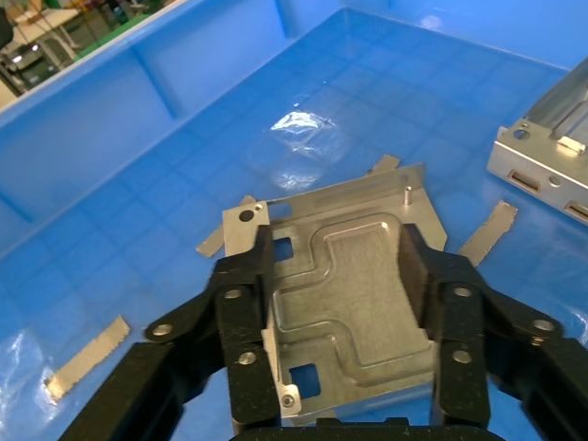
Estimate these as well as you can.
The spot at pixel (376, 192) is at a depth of 23.2 centimeters.
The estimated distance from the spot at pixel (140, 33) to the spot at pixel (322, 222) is 17.3 centimeters.
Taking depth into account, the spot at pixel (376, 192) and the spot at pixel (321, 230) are 3.8 centimeters apart.
